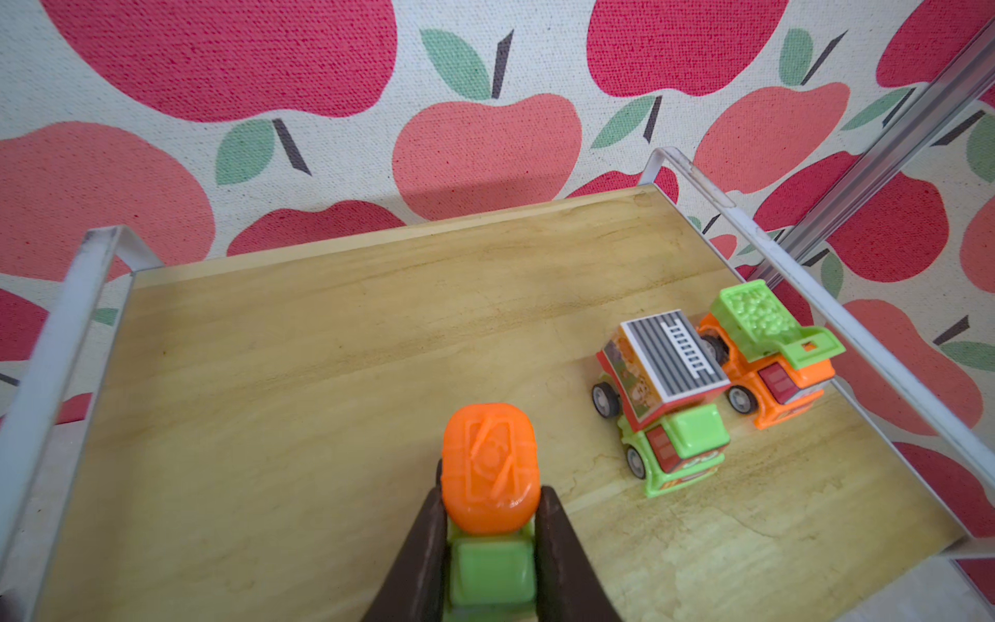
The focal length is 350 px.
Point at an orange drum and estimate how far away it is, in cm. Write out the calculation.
Location: (488, 441)
Edges: (442, 472), (537, 467)
Span in the image = sqrt((537 - 442)^2 + (472 - 467)^2) = 95 px
Actual span: about 2.4 cm
Distance = focal length * actual span / span in the image = 350 * 2.4 / 95 = 8.8 cm
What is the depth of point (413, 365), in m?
0.145
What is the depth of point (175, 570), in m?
0.102
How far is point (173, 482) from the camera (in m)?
0.114
